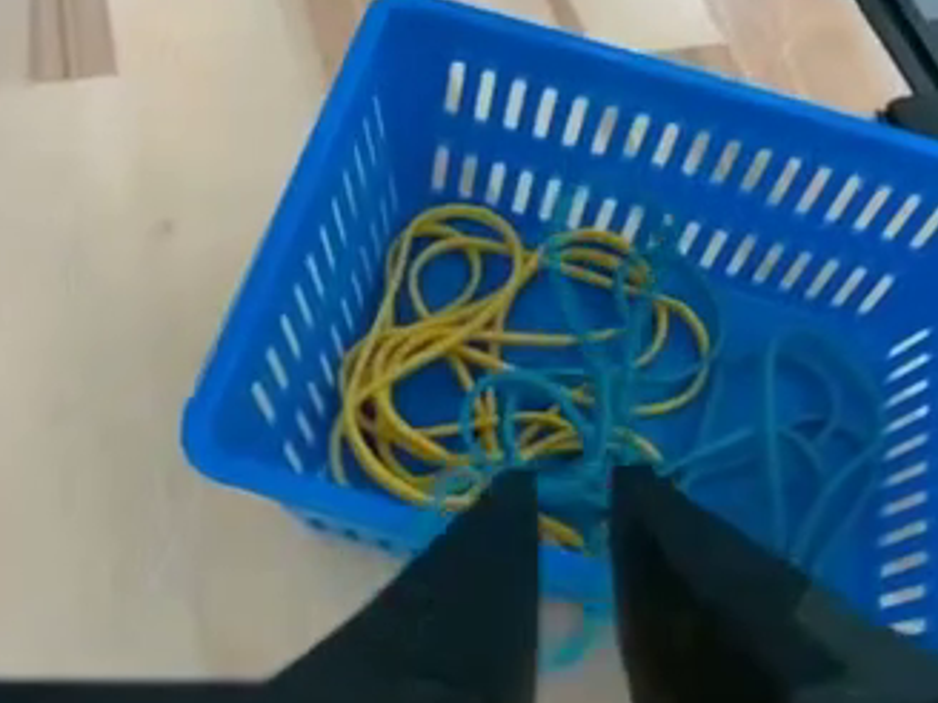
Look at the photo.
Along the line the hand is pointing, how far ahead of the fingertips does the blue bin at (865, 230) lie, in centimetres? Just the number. 11.5
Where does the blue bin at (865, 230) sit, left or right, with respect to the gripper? right
